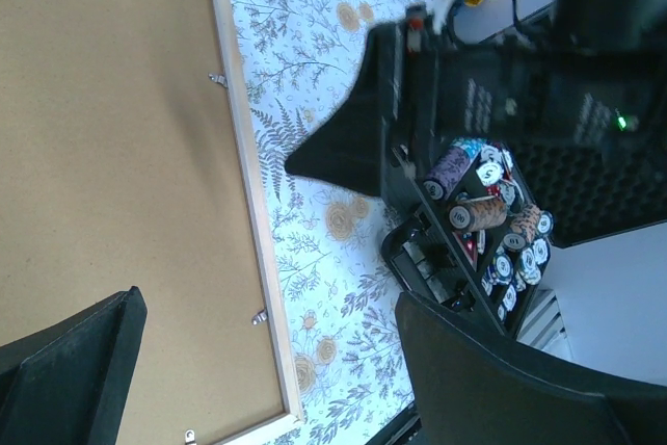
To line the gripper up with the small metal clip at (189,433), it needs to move 6.9cm to the left.
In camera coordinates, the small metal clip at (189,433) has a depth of 36.8cm.
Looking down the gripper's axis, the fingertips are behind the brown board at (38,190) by 15.5cm.
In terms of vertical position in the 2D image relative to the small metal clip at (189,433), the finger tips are further up.
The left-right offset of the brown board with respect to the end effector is 17.1cm to the left.
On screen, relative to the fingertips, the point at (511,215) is higher.
